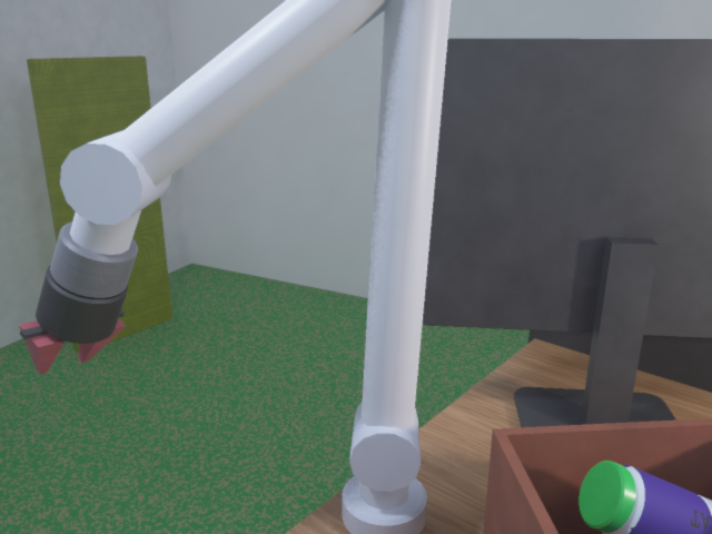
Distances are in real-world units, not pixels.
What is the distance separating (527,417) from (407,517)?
29.6cm

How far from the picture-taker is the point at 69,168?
555 millimetres

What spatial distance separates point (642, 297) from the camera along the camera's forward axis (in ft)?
2.644

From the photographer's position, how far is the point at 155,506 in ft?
6.078

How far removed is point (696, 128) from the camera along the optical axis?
0.757 metres

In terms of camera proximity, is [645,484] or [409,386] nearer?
[645,484]

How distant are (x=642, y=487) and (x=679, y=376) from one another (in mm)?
549

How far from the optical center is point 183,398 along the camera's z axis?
2.400 m

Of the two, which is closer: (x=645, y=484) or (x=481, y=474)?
(x=645, y=484)

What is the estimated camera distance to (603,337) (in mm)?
829

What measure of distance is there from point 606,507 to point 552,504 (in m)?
0.093

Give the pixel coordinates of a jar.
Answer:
[640, 503]

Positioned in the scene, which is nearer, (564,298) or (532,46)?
(532,46)

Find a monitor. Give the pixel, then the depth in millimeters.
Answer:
[575, 205], 801 millimeters

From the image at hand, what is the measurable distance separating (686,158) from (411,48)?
42.4 cm

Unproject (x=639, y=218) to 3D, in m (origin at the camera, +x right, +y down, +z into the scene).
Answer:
(0.352, -0.060, 0.799)

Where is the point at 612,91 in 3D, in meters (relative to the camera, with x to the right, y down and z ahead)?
(0.300, -0.205, 0.752)

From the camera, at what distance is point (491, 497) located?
0.616 meters

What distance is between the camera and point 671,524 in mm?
537
